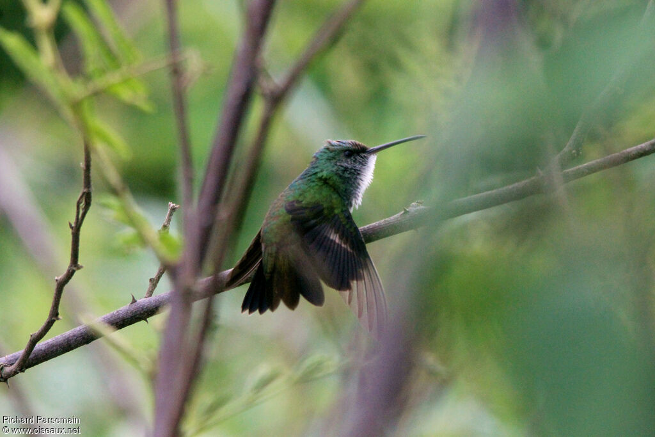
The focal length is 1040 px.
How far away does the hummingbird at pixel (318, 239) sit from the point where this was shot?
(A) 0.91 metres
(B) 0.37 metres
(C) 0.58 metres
B
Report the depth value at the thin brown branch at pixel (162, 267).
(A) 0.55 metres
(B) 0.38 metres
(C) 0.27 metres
C
